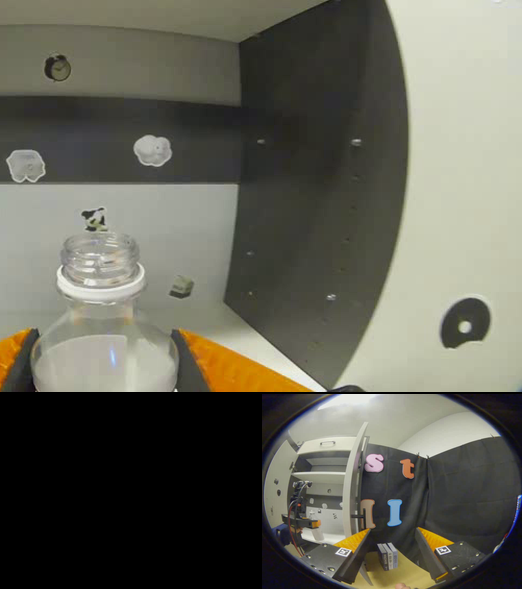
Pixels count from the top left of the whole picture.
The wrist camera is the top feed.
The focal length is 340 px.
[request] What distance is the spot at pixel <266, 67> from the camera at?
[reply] It's about 0.396 meters away.
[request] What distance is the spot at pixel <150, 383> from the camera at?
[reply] It's about 0.098 meters away.
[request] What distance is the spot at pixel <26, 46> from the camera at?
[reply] It's about 0.283 meters away.
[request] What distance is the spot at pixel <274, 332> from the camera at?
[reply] It's about 0.375 meters away.
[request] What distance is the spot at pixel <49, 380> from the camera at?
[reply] It's about 0.083 meters away.
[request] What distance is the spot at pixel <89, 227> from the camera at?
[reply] It's about 0.366 meters away.
